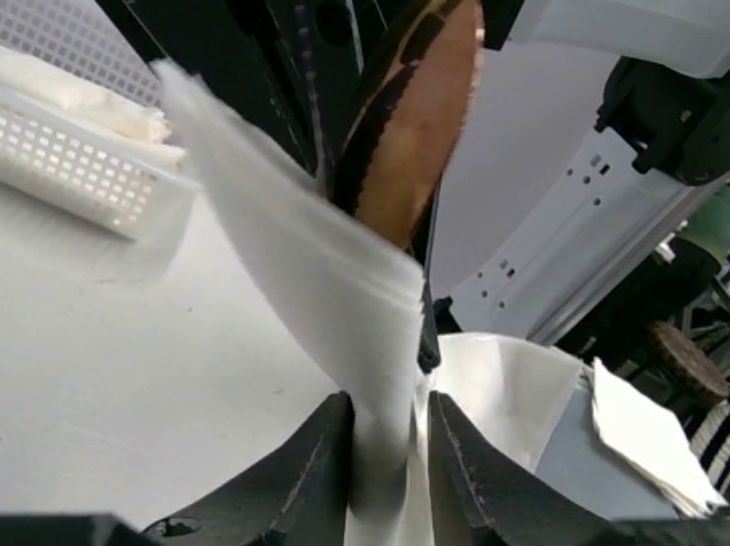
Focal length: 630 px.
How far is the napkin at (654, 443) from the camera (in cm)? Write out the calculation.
Real size ~ 25.9 cm
Edges: (593, 389), (724, 505)
Apparent size = sqrt((724 - 593)**2 + (505 - 389)**2) = 175 px
Depth = focal length * real size / apparent size = 630 * 25.9 / 175 = 93.2 cm
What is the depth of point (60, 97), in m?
0.61
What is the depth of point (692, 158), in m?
0.40
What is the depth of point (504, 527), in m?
0.07
